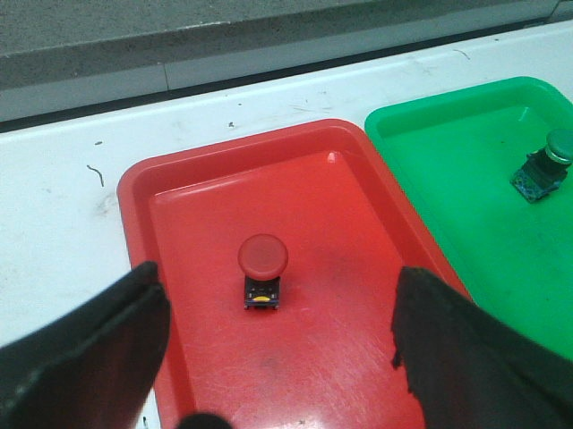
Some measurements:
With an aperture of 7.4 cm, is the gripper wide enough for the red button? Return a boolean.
true
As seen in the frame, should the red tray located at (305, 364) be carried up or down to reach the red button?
up
